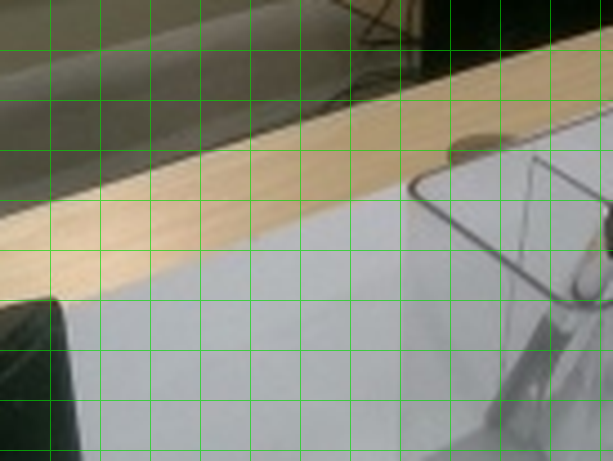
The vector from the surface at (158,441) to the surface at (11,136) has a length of 159 cm.
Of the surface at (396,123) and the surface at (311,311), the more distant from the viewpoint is the surface at (396,123).
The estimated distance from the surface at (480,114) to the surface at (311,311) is 21 cm.
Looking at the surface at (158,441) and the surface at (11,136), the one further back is the surface at (11,136).
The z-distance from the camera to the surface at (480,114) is 52 cm.
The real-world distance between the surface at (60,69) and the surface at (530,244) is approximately 183 cm.
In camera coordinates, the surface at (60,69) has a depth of 198 cm.
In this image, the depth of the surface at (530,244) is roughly 25 cm.
